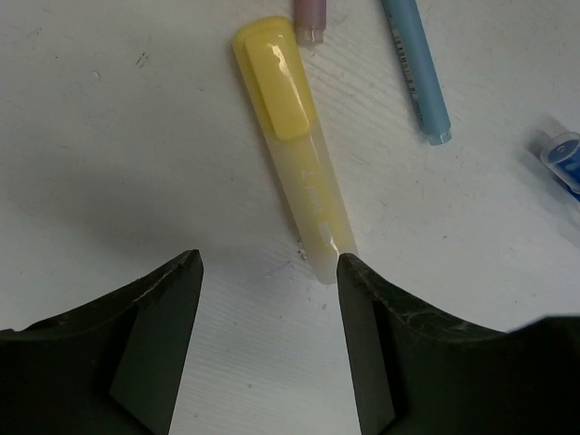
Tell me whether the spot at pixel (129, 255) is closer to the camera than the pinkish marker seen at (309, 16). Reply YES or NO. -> NO
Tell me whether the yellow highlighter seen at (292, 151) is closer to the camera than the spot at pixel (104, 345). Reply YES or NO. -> NO
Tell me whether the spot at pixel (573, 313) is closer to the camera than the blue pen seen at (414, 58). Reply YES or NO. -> NO
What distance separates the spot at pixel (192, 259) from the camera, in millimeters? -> 139 mm.
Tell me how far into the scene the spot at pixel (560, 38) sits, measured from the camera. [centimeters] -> Looks like 16.2 cm.
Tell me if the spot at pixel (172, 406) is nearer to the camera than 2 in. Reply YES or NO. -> NO
